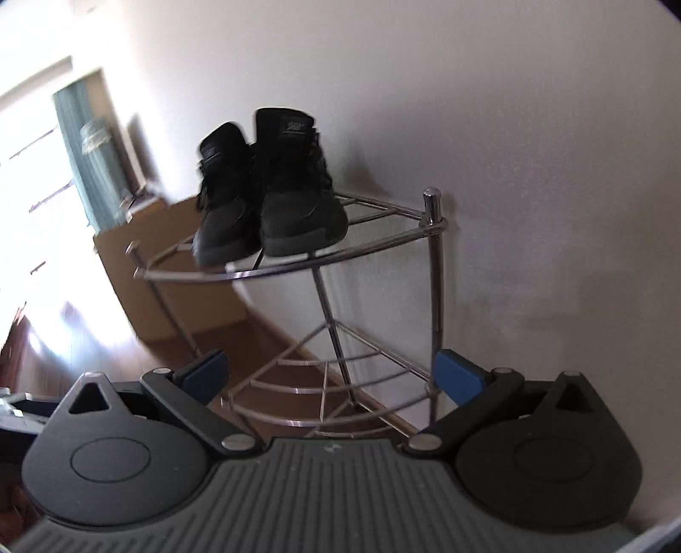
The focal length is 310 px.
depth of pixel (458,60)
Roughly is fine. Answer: Maybe 0.32 metres.
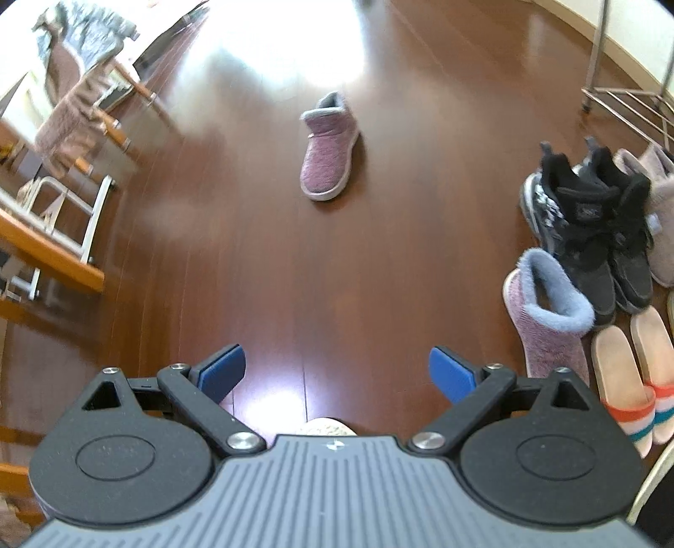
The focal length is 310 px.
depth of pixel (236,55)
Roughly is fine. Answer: Maybe 1.13 metres.
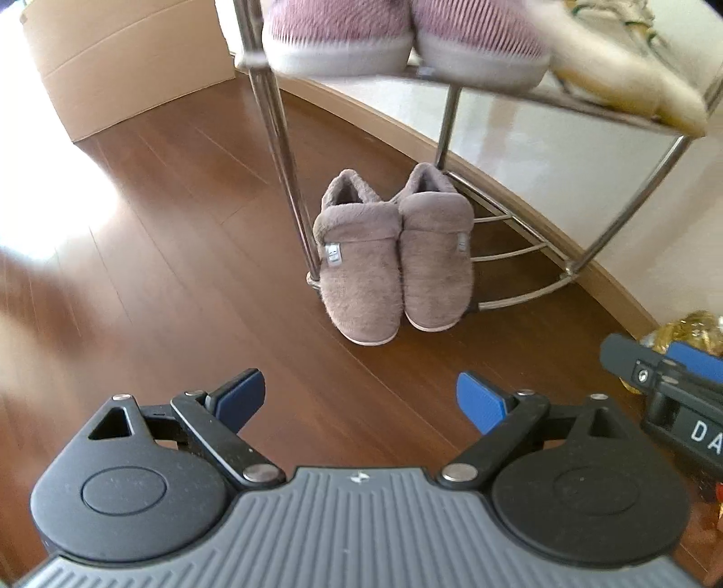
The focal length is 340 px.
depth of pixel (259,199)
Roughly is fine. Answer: Maybe 0.71 metres.
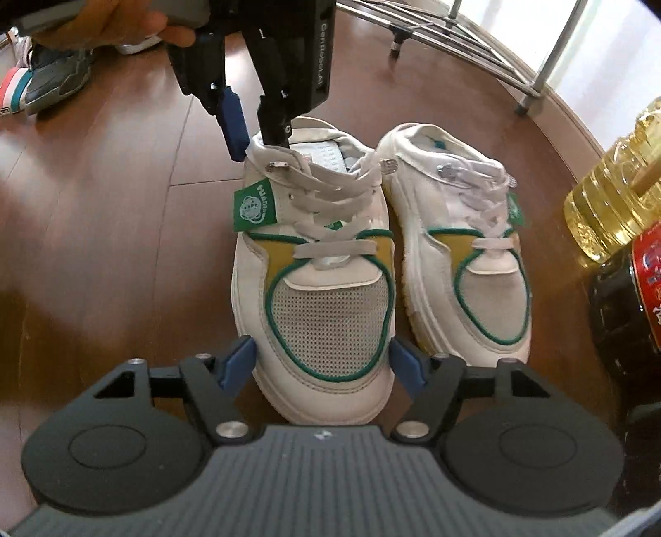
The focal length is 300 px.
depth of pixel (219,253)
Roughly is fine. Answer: Maybe 0.23 metres.
